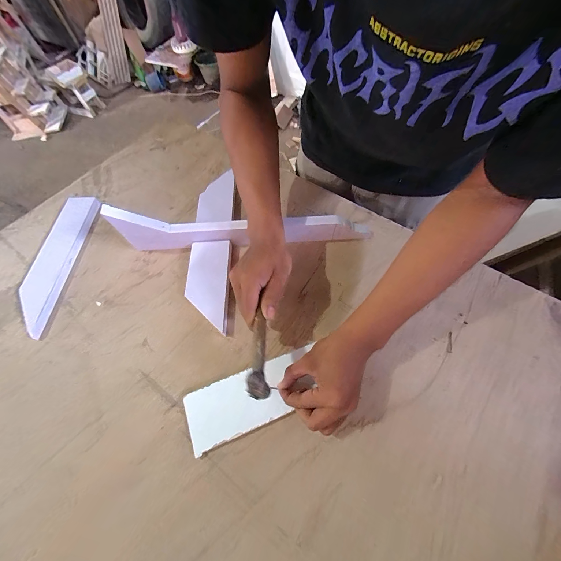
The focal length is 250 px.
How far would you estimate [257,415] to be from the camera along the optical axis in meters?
0.346

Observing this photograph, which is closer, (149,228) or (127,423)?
(127,423)

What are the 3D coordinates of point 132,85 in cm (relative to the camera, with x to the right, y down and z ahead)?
(-119.7, -157.6, 205.6)

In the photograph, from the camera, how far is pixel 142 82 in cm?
203.9

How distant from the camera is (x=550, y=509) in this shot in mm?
290

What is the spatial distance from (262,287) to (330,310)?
0.431 feet

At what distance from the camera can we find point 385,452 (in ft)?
1.062

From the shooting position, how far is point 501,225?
0.962 feet

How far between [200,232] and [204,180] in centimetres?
18.9

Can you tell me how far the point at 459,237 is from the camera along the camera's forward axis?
30.5 centimetres

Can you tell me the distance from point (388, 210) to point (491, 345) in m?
0.307

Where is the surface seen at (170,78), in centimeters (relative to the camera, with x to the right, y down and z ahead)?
(-90.1, -164.9, 207.3)

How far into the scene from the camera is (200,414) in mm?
349

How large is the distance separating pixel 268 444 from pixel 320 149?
0.526m

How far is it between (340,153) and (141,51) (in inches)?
98.49

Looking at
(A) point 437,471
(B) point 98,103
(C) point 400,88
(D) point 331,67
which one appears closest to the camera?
(C) point 400,88

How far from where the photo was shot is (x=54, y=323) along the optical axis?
0.435 meters

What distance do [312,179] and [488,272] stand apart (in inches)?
14.93

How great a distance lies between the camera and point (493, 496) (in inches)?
11.69

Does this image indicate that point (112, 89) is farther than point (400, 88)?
Yes

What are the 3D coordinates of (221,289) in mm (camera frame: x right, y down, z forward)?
(-99, 16, 427)

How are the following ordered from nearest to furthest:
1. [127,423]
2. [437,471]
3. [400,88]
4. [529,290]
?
1. [400,88]
2. [437,471]
3. [127,423]
4. [529,290]

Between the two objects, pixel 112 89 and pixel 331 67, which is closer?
pixel 331 67
